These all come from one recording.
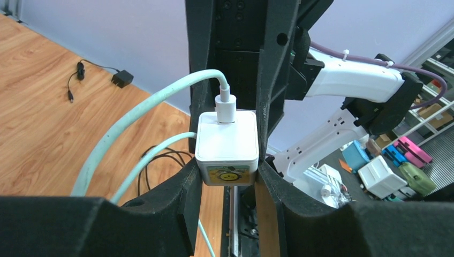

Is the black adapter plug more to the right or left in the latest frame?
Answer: left
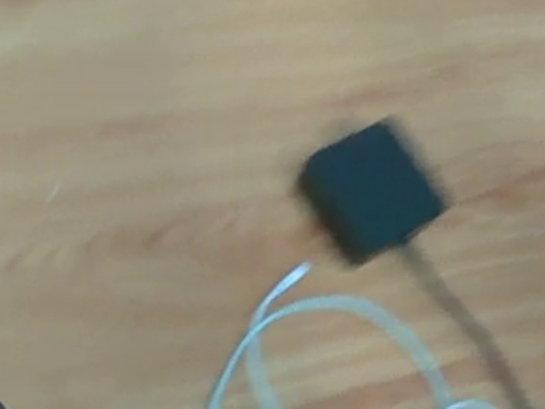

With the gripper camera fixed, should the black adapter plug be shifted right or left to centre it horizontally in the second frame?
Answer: left
